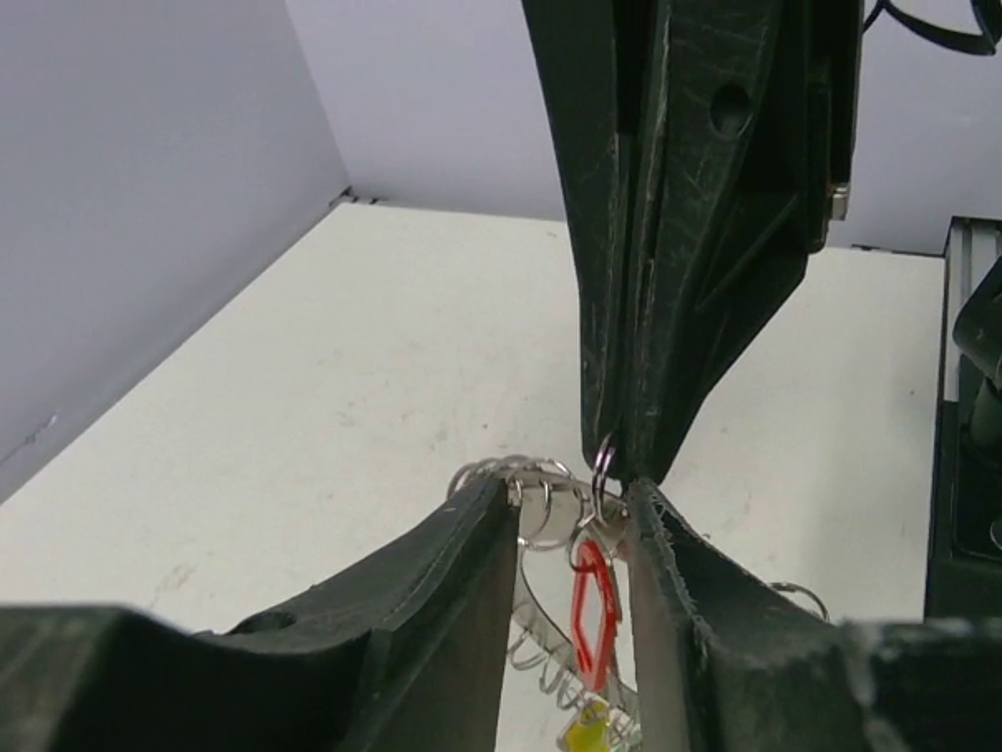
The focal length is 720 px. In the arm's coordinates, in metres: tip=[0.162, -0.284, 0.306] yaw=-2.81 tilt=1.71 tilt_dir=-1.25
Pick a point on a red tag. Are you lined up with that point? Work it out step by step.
Red tag: at (591, 565)
Going straight down, the gripper lands at: (576, 550)
Error right in the image ≈ 0.003 m
Error up in the image ≈ -0.001 m
Image right, in the arm's axes = (cos(yaw), sin(yaw)) = (cos(-2.81), sin(-2.81)) = (-0.946, -0.326)
Image up, in the arm's axes = (-sin(yaw), cos(yaw)) = (0.326, -0.946)
Move = error right × image right + error up × image up = 0.003 × (-0.946, -0.326) + (-0.001) × (0.326, -0.946) = (-0.003, 0.000) m
Target = tip + move = (0.162, -0.284) + (-0.003, 0.000) = (0.159, -0.284) m
Distance to move = √((-0.003)² + 0.000²) = 0.003 m
Lined up (within 0.02 m)? 0.003 < 0.02, so yes
